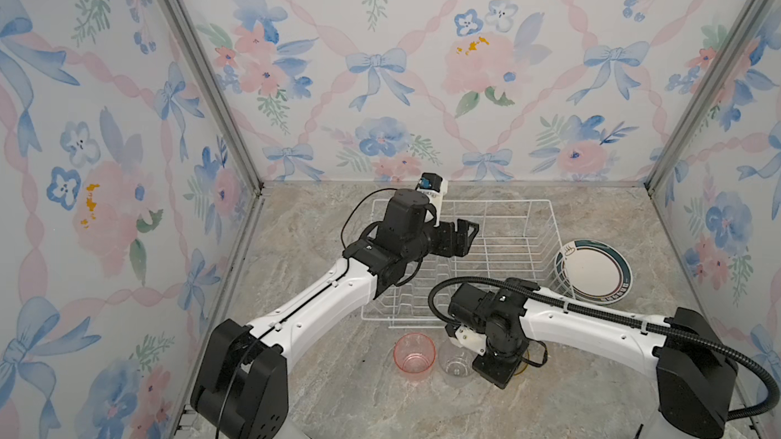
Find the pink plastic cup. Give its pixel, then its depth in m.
(414, 352), 0.901 m
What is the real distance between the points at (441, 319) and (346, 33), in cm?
66.1
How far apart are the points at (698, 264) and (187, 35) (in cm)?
132.3
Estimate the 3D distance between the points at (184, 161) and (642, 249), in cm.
113.3
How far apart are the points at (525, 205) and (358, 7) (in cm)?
65.9
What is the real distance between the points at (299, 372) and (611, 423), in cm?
64.3
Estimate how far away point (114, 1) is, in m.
0.713
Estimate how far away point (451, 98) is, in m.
1.054
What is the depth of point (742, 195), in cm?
92.4
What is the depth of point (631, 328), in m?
0.494
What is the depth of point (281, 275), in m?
1.035
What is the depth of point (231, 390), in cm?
46.6
